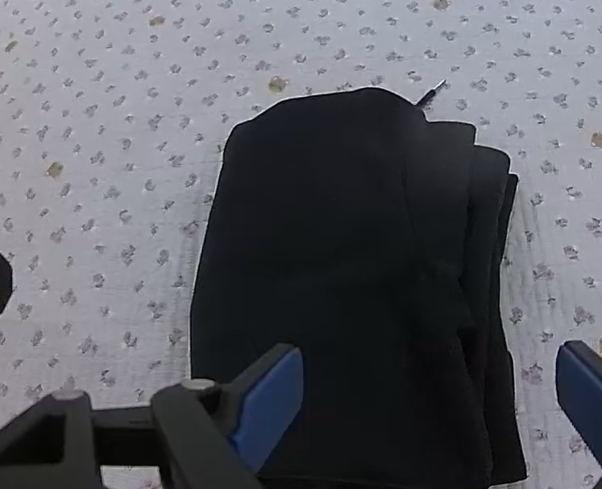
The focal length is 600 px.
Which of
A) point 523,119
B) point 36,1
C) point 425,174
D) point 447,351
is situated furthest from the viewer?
point 36,1

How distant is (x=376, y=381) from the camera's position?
0.428 meters

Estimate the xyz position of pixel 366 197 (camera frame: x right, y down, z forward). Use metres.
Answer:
(0.052, -0.038, 0.480)

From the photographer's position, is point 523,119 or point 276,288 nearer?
point 276,288

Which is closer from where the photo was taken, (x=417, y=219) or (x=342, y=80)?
(x=417, y=219)

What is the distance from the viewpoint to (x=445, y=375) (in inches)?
16.42

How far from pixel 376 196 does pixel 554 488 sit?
0.283 m

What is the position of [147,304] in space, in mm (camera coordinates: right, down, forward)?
(-146, 57, 552)

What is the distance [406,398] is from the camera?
0.422 metres

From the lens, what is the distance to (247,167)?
519 millimetres

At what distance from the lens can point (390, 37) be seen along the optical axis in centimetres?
67.8

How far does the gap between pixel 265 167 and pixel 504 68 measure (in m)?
0.320

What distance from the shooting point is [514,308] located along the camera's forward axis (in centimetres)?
50.8

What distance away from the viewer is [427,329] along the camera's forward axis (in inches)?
16.82

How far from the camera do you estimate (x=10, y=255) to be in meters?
0.596

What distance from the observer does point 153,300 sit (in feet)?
1.815

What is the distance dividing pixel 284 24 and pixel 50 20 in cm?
36.1

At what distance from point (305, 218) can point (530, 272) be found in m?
0.215

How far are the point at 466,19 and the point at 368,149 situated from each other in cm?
30.1

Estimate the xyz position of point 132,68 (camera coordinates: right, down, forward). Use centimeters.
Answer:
(-21.6, -21.1, 70.2)

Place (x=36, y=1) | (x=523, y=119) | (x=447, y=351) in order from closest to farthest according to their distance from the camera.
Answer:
1. (x=447, y=351)
2. (x=523, y=119)
3. (x=36, y=1)

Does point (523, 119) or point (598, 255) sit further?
point (523, 119)

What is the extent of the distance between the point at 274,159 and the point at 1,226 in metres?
0.339
